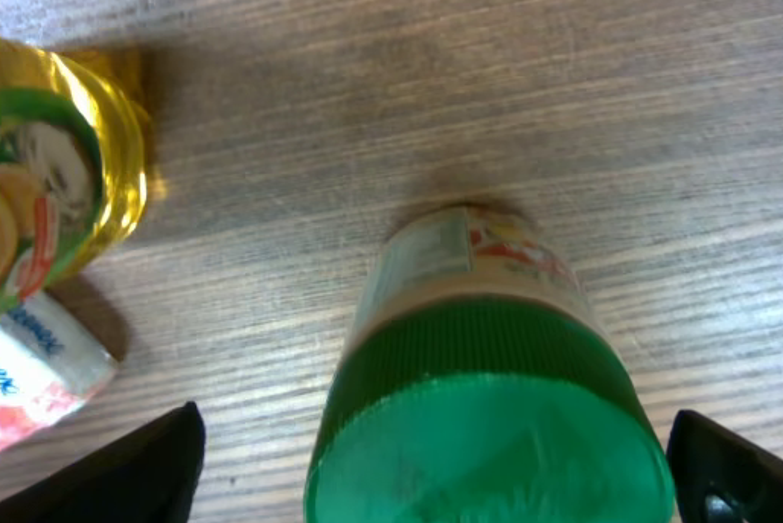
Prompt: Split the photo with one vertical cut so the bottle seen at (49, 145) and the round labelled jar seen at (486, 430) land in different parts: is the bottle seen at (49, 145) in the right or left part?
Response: left

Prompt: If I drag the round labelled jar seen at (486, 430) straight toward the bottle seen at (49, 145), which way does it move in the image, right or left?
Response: left

